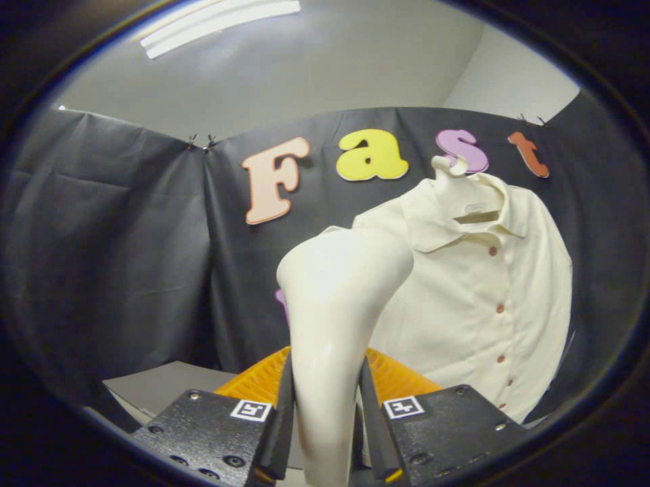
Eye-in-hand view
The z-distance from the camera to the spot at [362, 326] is 0.111 m.
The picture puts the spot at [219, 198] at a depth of 0.746 m.
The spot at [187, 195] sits 0.688 m from the camera.
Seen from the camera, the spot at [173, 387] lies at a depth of 0.241 m.
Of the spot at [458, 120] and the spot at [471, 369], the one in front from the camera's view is the spot at [471, 369].
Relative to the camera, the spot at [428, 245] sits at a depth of 0.273 m.
